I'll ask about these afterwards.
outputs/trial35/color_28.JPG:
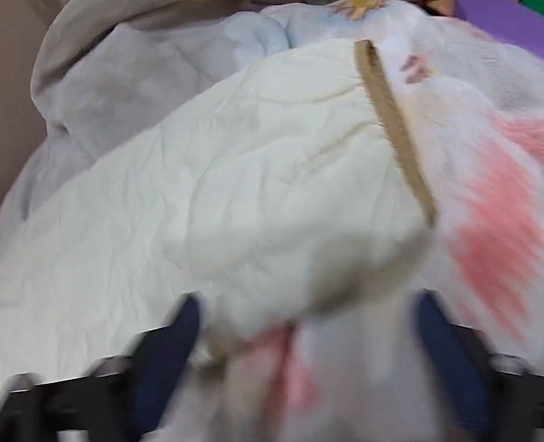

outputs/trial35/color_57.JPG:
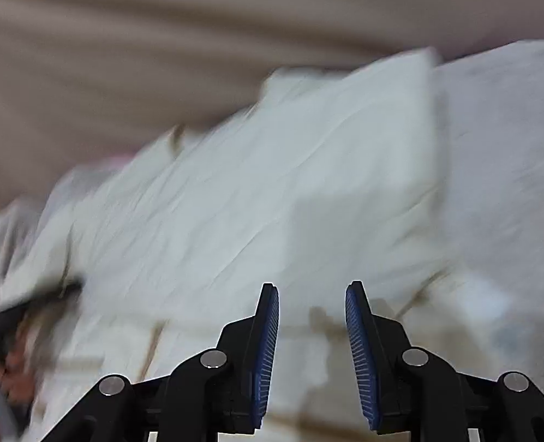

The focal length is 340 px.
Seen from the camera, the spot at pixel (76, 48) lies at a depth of thirty-two centimetres.
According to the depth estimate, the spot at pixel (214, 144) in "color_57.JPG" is thirty-four centimetres from the camera.
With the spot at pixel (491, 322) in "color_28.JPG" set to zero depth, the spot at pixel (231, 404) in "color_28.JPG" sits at three centimetres.
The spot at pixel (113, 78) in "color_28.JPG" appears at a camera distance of twenty-two centimetres.
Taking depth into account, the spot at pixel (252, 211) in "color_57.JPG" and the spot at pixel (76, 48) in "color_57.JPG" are thirty-one centimetres apart.
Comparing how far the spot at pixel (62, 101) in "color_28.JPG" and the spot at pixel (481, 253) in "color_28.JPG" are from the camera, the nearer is the spot at pixel (481, 253) in "color_28.JPG".
